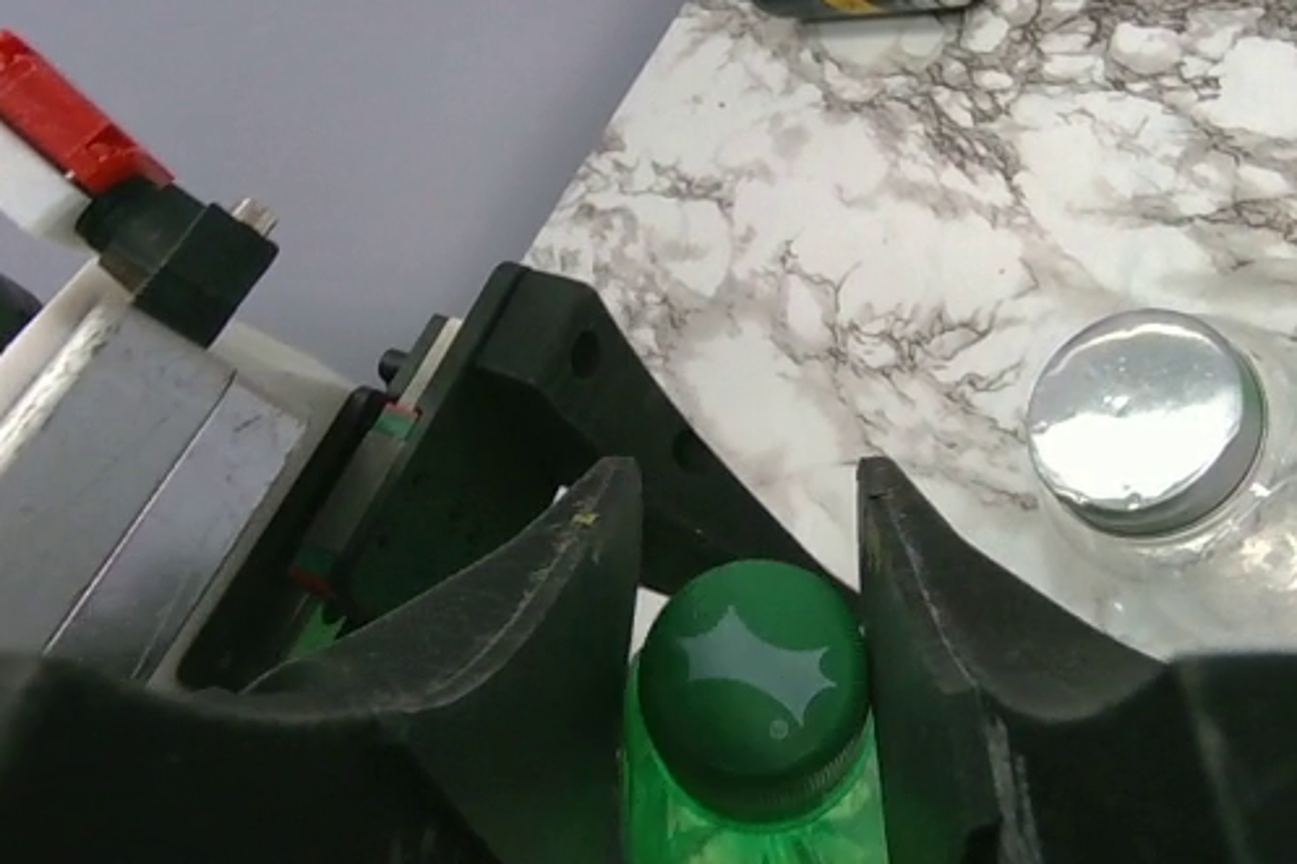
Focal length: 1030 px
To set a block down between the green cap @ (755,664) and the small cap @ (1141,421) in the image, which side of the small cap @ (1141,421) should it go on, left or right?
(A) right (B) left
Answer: (B)
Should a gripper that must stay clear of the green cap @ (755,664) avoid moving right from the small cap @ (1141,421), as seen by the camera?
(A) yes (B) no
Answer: (B)
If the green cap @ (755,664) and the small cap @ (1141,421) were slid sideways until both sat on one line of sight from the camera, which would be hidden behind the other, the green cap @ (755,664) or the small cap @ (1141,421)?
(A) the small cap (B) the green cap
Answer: (A)
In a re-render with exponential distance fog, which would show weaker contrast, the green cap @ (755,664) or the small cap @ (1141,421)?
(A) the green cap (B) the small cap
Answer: (B)
